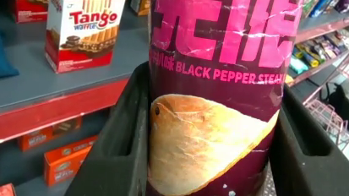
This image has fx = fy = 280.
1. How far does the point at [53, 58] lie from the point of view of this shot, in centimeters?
About 41.4 cm
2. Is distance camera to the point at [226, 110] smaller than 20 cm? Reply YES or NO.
YES
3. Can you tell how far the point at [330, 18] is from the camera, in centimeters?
About 113.6 cm
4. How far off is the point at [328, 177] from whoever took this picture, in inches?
About 2.9 in
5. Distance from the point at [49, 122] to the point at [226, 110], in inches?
About 14.3 in
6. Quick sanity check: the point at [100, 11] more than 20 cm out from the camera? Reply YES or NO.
YES
